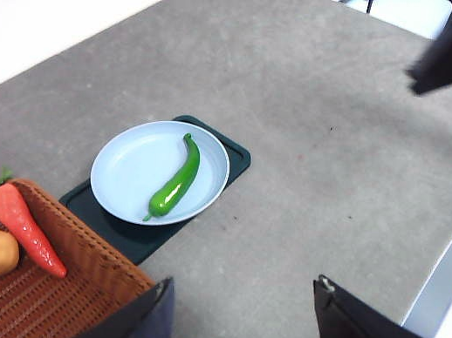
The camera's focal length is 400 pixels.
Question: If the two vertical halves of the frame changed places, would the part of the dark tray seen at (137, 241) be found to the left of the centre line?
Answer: no

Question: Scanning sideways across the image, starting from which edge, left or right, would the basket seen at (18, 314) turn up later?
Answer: right

